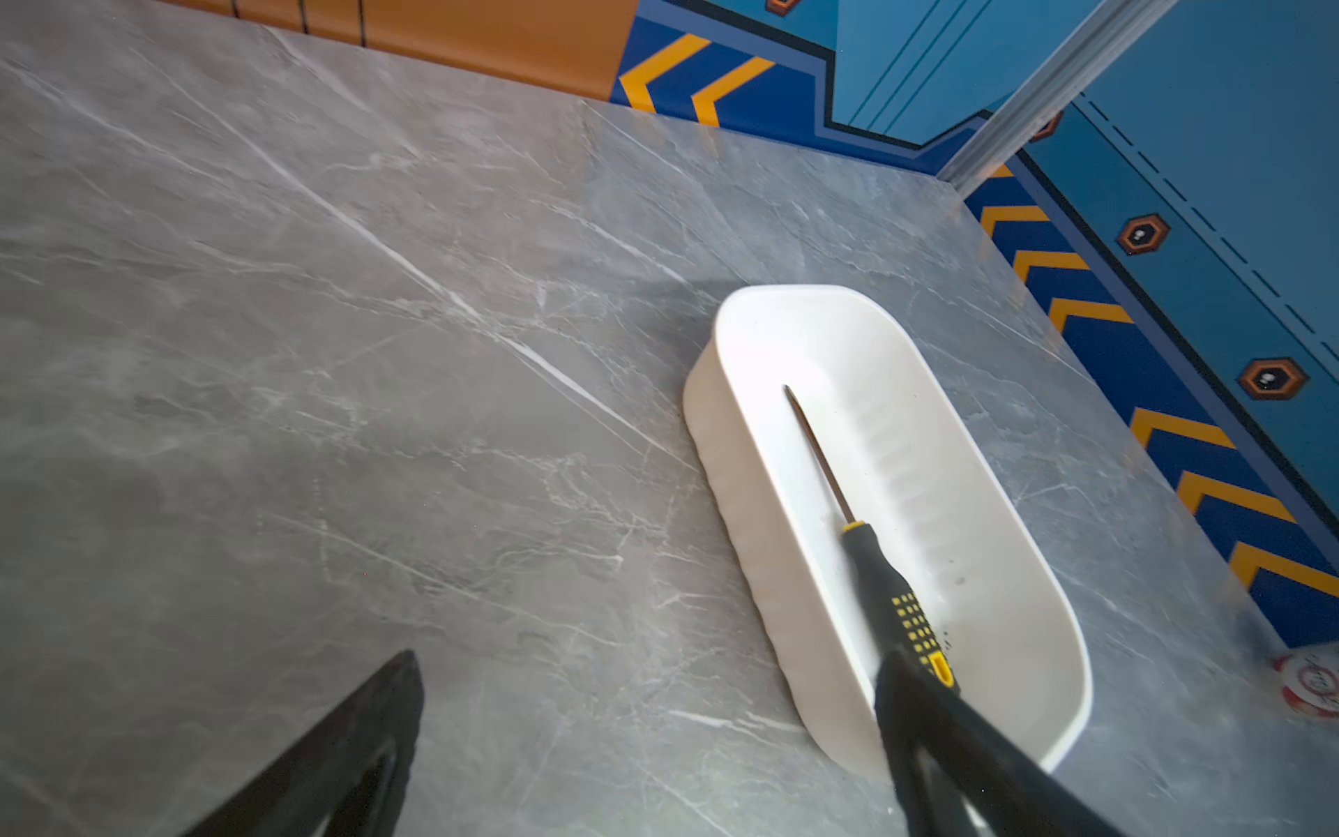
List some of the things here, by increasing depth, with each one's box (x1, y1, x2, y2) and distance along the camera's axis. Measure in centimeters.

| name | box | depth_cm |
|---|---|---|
| black screwdriver | [784, 386, 960, 693] | 25.5 |
| white plastic bin | [684, 286, 1092, 781] | 31.7 |

